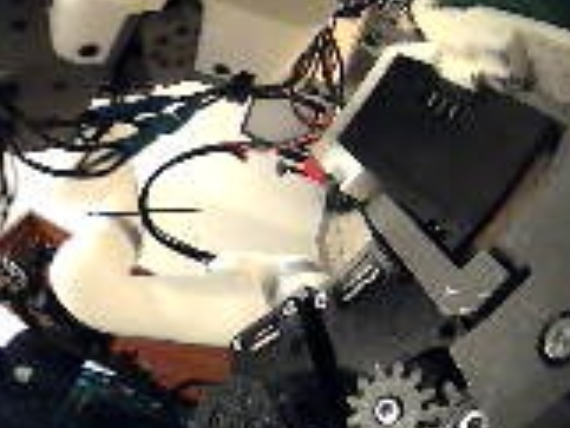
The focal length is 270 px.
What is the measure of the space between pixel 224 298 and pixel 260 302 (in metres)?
0.05

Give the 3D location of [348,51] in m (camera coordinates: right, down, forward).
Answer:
(0.335, -0.724, 1.102)

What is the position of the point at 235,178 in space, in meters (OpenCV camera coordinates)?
(-0.391, -0.275, 2.127)

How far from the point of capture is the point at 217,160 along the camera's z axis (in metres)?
2.09

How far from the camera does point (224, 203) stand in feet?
6.70

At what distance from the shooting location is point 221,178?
2070 millimetres

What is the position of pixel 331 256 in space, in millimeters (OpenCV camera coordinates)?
(377, 351, 2293)

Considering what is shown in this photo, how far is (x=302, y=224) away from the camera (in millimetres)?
2350

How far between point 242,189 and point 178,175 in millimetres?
520

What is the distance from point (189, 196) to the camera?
1922 mm

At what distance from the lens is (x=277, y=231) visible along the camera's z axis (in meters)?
2.21

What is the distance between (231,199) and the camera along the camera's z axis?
2.08m

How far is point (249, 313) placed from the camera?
386 millimetres

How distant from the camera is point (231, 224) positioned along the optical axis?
6.673 feet
